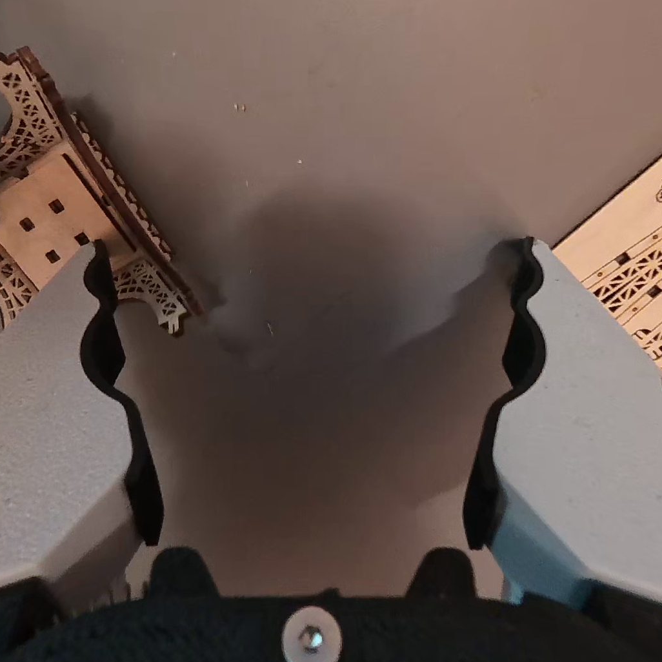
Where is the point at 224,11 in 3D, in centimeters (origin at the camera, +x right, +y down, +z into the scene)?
(-2.7, -8.2, 12.3)

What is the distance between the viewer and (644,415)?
8.2 centimetres

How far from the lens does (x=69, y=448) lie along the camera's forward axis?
7.3 centimetres

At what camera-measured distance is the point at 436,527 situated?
0.653ft

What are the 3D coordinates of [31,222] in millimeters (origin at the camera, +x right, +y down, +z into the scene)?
(-85, -32, 141)

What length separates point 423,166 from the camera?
14.0 centimetres

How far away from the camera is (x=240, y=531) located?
0.205 meters

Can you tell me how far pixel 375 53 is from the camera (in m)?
0.127

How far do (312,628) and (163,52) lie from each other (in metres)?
0.133

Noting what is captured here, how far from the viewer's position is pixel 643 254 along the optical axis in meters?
0.148

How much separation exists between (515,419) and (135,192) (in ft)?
0.393

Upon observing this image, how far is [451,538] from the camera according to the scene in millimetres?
201

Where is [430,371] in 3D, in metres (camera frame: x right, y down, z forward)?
(0.031, 0.011, 0.170)

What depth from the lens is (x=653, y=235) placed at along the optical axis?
0.476 ft
